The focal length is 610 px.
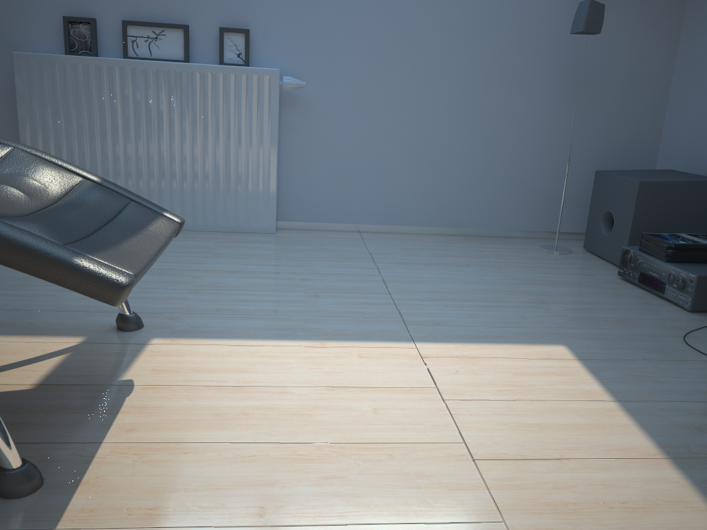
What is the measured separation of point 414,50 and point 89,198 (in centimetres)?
207

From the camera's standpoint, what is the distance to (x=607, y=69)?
3169mm

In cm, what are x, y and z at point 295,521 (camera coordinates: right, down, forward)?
(-10, 42, 101)

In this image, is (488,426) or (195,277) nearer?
(488,426)

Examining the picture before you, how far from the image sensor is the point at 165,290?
2.14 meters

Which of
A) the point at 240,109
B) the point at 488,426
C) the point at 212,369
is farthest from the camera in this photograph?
the point at 240,109

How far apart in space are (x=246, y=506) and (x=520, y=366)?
0.92m

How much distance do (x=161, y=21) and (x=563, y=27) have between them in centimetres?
198

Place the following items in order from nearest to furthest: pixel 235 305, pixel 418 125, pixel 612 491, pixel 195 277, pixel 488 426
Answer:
pixel 612 491 → pixel 488 426 → pixel 235 305 → pixel 195 277 → pixel 418 125

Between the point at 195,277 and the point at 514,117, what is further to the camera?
the point at 514,117

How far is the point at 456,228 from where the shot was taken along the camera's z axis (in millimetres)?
3317

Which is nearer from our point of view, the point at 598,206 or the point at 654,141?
the point at 598,206

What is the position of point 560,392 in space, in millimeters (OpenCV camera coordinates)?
(521, 320, 1538)

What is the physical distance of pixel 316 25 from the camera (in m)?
2.97

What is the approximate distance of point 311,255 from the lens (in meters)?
2.72

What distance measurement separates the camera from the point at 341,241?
3015 millimetres

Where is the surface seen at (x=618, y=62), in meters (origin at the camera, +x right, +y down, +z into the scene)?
(1.37, -1.05, 3.16)

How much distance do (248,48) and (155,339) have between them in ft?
5.69

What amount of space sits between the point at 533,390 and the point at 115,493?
992mm

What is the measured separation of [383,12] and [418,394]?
216cm

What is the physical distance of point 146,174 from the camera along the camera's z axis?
9.72 feet

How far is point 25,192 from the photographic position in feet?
4.32

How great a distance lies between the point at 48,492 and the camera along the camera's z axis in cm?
105
